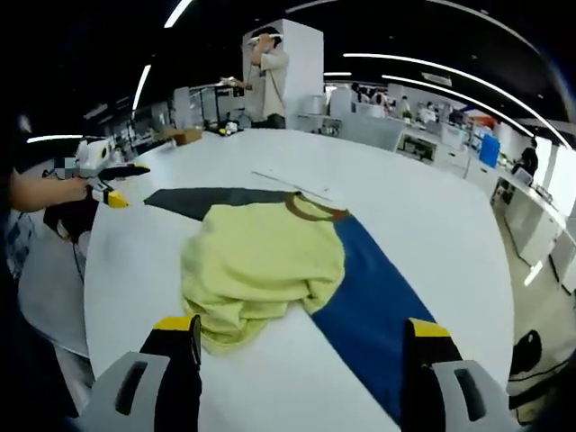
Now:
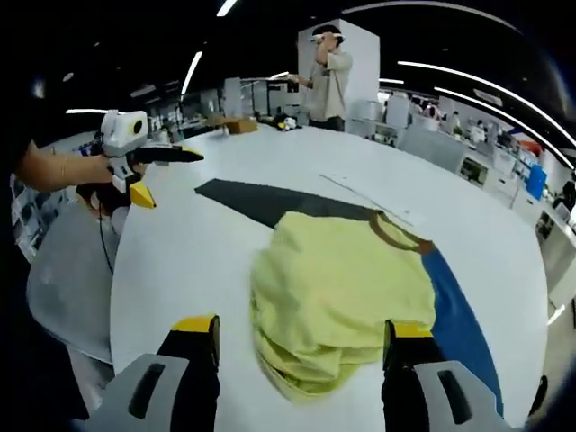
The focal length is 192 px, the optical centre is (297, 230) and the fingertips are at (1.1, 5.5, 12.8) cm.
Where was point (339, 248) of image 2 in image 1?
[255, 228]
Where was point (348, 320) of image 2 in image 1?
[254, 281]
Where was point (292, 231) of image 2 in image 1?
[214, 220]
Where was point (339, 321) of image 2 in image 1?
[246, 282]
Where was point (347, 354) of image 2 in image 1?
[252, 308]
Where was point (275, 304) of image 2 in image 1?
[193, 274]
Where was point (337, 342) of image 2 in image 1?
[239, 296]
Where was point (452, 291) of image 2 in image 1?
[368, 251]
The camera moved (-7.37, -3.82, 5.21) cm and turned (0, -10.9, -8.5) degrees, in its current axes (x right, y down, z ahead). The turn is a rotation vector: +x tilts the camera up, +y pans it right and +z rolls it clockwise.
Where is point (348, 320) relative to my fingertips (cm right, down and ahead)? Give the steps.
Match in image 1: (254, 281)
Lens distortion: too large to triangulate
Depth by eye ≈ 16.2 cm
Right of the camera ≈ 4.9 cm
Down from the camera ≈ 8.5 cm
Offset = (right, down, depth) - fingertips = (4.9, 8.5, 16.2) - (1.1, 5.5, 12.8) = (3.8, 3.0, 3.4) cm
Would the fingertips close on that exact spot? no
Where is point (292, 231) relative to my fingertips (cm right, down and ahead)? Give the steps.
Match in image 1: (214, 220)
Lens distortion: too large to triangulate
Depth by eye ≈ 29.1 cm
Right of the camera ≈ -0.6 cm
Down from the camera ≈ 0.2 cm
Offset = (right, down, depth) - fingertips = (-0.6, 0.2, 29.1) - (1.1, 5.5, 12.8) = (-1.7, -5.3, 16.3) cm
Would the fingertips close on that exact spot? no
